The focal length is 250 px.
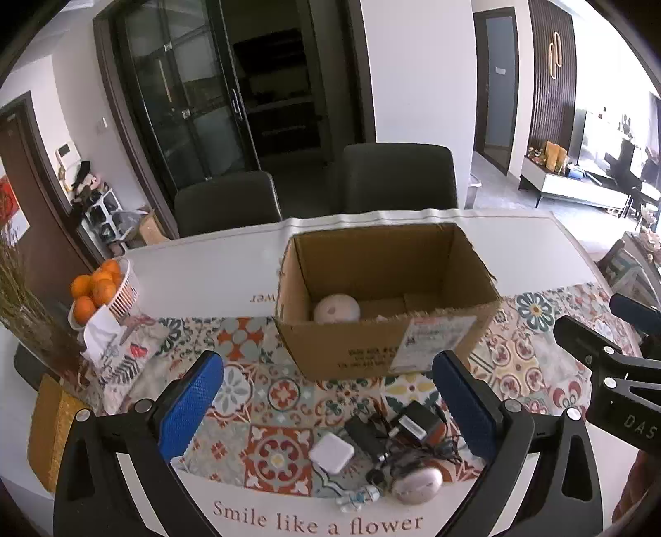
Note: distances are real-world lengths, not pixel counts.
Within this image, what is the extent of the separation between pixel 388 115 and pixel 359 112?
18.9 cm

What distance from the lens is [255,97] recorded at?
2468 millimetres

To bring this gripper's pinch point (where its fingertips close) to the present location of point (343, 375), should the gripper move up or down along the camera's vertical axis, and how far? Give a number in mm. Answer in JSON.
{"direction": "down", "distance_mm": 93}

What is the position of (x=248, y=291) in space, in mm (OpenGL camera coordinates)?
(-159, -21, -495)

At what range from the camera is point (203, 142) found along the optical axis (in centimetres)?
130.9

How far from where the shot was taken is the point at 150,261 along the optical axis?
639mm

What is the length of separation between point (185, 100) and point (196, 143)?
0.317 meters

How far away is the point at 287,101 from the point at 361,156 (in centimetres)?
261.1

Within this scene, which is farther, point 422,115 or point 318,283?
point 422,115

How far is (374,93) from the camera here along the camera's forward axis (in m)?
1.009

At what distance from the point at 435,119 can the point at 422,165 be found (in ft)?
2.355

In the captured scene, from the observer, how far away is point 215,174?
1.504m

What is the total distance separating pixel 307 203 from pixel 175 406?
7.039 feet

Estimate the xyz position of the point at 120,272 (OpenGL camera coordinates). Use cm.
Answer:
(-58.2, 2.4, -53.8)

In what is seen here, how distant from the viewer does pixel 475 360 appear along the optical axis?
328 millimetres

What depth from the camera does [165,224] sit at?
5.317 feet

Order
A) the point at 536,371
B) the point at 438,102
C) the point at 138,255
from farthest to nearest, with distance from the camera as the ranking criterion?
the point at 438,102, the point at 138,255, the point at 536,371

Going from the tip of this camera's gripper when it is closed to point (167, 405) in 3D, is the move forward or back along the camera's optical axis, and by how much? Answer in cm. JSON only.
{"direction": "back", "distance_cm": 6.5}

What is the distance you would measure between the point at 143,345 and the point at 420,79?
151.3 cm

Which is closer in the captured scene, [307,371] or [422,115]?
[307,371]

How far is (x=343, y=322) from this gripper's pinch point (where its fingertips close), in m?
0.103

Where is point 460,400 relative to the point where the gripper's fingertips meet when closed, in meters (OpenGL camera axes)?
(0.050, -0.010, 0.051)

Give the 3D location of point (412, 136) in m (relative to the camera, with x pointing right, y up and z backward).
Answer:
(0.463, 0.792, -1.177)

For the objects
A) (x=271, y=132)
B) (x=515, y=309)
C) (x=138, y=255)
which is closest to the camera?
(x=515, y=309)

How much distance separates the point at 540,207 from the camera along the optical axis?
173.6 centimetres

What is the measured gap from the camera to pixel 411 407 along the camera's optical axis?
28.0 cm

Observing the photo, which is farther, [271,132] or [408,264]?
[271,132]
